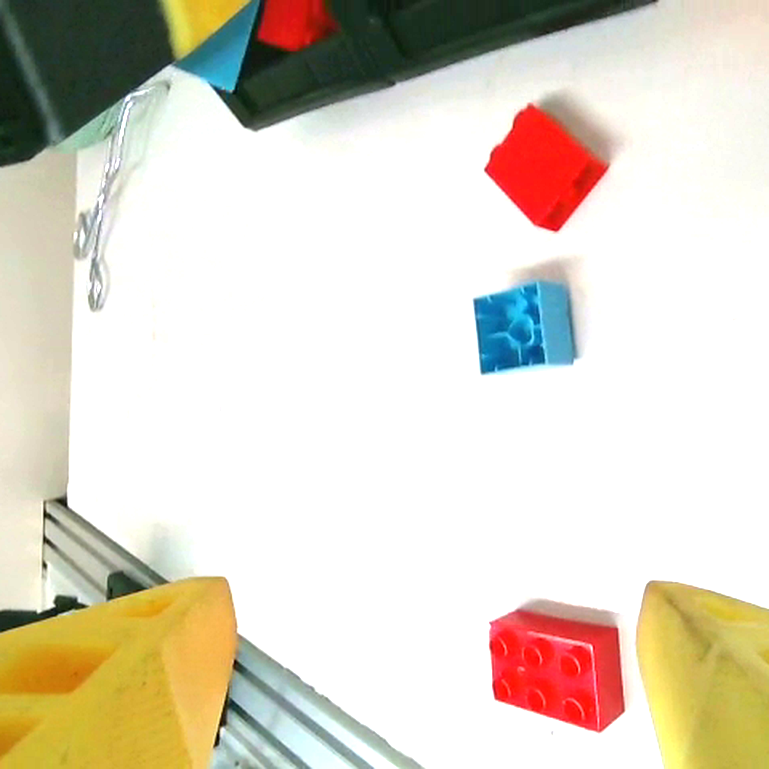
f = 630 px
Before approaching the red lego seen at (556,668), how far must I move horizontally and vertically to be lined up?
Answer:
0.045 metres right and 0.126 metres down
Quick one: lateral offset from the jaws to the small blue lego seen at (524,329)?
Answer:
0.035 metres right
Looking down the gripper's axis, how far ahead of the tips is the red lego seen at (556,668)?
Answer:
approximately 0.091 metres
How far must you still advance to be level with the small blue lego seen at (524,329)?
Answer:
approximately 0.161 metres
